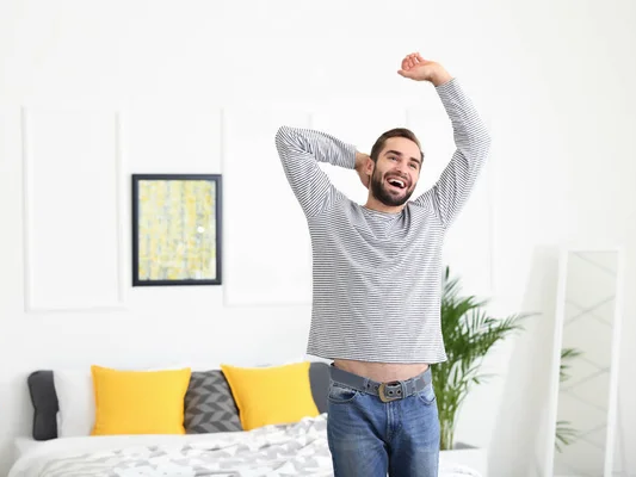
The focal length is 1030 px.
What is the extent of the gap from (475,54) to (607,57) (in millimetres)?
884

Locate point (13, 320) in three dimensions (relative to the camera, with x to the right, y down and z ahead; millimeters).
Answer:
(-1565, 420, 5284)

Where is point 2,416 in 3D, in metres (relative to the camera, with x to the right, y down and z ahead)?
(-1.61, 0.91, 5.24)

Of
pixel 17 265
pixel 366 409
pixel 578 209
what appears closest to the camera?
pixel 366 409

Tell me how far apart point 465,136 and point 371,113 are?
300 centimetres

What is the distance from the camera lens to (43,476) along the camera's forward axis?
13.6 feet

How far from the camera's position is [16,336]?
528 cm

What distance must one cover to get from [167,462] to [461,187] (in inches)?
70.9

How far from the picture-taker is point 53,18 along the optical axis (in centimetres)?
540

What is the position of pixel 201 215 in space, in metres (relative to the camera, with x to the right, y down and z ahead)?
(-0.64, -0.13, 5.57)

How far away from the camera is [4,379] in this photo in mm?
5256

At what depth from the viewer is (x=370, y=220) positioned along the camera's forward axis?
109 inches

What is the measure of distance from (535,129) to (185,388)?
2634mm

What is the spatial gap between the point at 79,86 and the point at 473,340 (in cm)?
257

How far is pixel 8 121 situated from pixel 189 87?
96 cm

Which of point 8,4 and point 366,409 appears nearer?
point 366,409

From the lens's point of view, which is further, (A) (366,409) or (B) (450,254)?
(B) (450,254)

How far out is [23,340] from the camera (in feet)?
17.3

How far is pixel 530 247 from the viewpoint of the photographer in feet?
20.2

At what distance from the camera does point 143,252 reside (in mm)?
5490

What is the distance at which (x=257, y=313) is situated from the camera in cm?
565

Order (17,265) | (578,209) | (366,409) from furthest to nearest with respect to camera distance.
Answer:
(578,209) → (17,265) → (366,409)
